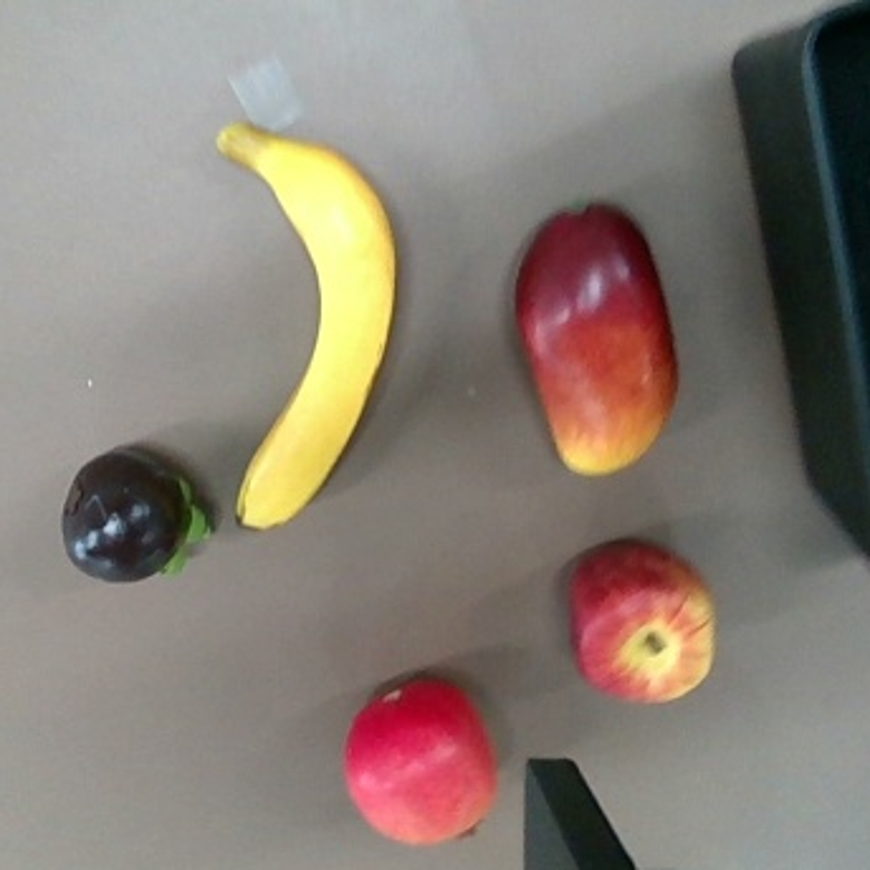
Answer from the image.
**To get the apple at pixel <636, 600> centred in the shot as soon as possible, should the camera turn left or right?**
Right.

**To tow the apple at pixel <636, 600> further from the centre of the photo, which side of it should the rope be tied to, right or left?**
Right.

